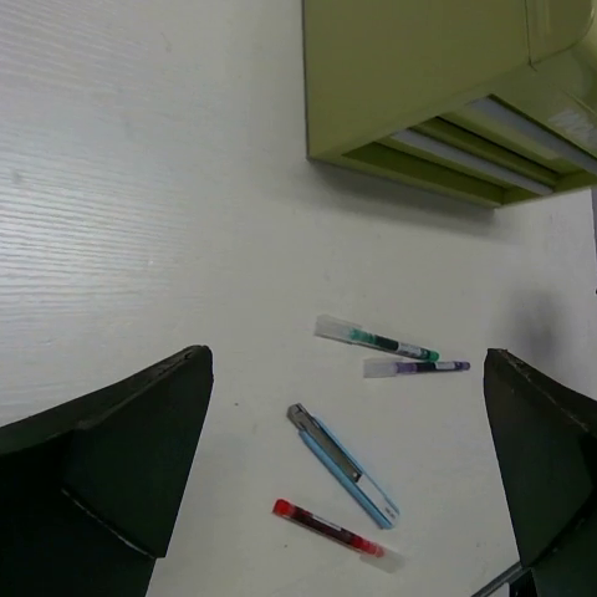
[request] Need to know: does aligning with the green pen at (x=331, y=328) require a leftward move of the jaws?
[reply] yes
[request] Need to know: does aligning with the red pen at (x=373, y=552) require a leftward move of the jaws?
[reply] no
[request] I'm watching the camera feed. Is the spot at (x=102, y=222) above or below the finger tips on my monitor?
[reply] The spot at (x=102, y=222) appears above the finger tips in the 2D image.
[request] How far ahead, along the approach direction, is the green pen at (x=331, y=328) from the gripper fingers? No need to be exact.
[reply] Something like 14 cm.
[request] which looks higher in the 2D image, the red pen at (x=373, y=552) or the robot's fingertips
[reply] The robot's fingertips are higher in the 2D image.
